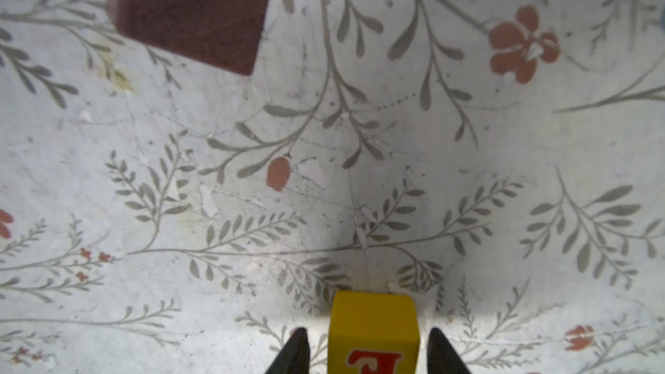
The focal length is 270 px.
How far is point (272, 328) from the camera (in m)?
0.107
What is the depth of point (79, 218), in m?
0.094
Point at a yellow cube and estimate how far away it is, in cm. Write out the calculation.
Location: (373, 329)
Endpoints: (328, 347), (417, 353)
Apparent size = sqrt((417 - 328)^2 + (353 - 347)^2) = 89 px
Physical size ≈ 2.8 cm
Depth = focal length * physical size / apparent size = 270 * 2.8 / 89 = 8.5 cm
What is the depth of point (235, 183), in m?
0.089
